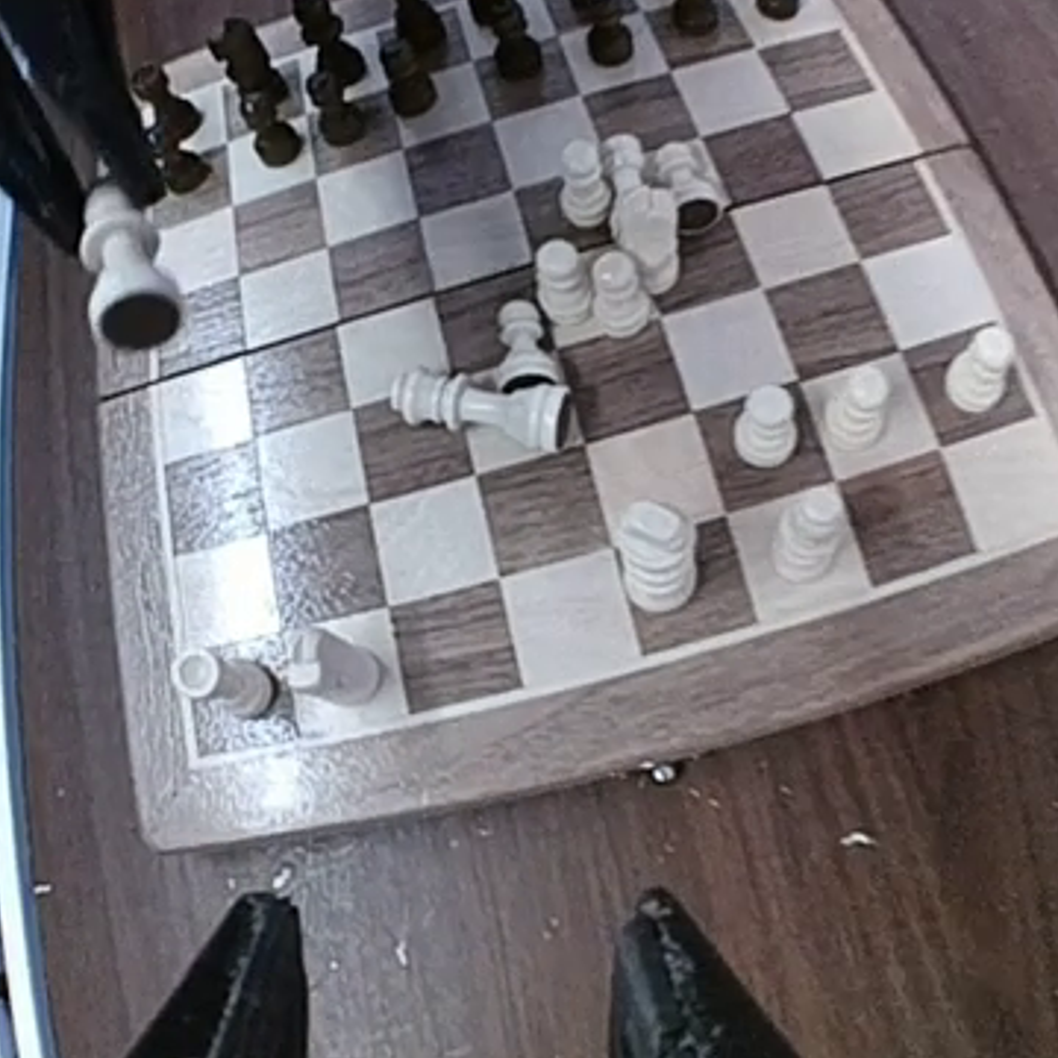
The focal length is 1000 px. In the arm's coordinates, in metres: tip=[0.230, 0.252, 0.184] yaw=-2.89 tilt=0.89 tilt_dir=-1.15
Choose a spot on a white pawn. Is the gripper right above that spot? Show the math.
White pawn: at (983, 365)
Where the gripper would land: (585, 885)
Error right in the image ≈ 0.113 m
Error up in the image ≈ 0.114 m
Image right, in the arm's axes = (cos(yaw), sin(yaw)) = (cos(-2.89), sin(-2.89)) = (-0.969, -0.249)
Image up, in the arm's axes = (-sin(yaw), cos(yaw)) = (0.249, -0.969)
Move = error right × image right + error up × image up = 0.113 × (-0.969, -0.249) + 0.114 × (0.249, -0.969) = (-0.081, -0.139) m
Target = tip + move = (0.230, 0.252) + (-0.081, -0.139) = (0.149, 0.113) m
Length of the move = √((-0.081)² + (-0.139)²) = 0.161 m
Lined up (within 0.02 m)? 0.161 ≥ 0.02, so no
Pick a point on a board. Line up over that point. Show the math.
Board: at (277, 504)
Where the gripper would land: (585, 885)
Error right in the image ≈ -0.080 m
Error up in the image ≈ 0.107 m
Image right, in the arm's axes = (cos(yaw), sin(yaw)) = (cos(-2.89), sin(-2.89)) = (-0.969, -0.249)
Image up, in the arm's axes = (-sin(yaw), cos(yaw)) = (0.249, -0.969)
Move = error right × image right + error up × image up = -0.080 × (-0.969, -0.249) + 0.107 × (0.249, -0.969) = (0.104, -0.084) m
Target = tip + move = (0.230, 0.252) + (0.104, -0.084) = (0.334, 0.168) m
Length of the move = √(0.104² + (-0.084)²) = 0.134 m
Lined up before moving (within 0.02 m)? 0.134 ≥ 0.02, so no
